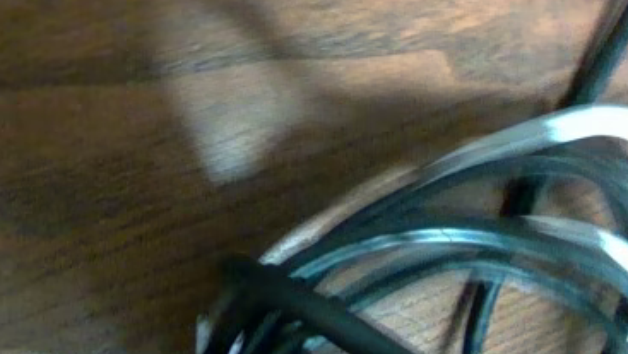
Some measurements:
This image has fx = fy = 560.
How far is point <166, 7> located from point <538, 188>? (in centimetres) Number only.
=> 8.7
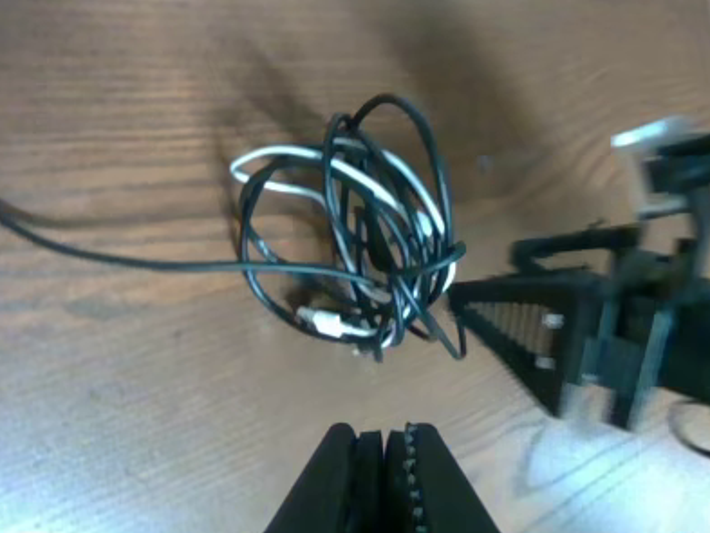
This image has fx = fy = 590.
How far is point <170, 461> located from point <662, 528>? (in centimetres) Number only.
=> 51.7
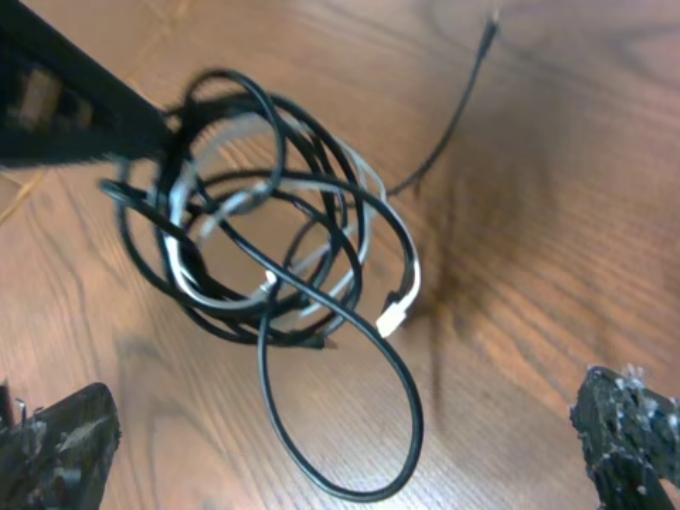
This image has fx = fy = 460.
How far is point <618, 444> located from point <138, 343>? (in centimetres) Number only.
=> 46.1
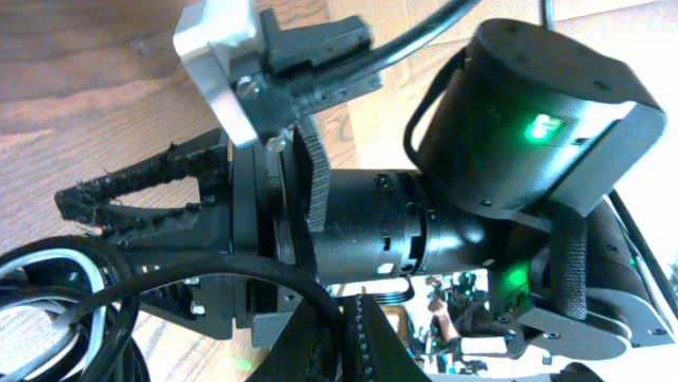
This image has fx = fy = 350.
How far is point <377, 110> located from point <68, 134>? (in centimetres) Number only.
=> 67.5
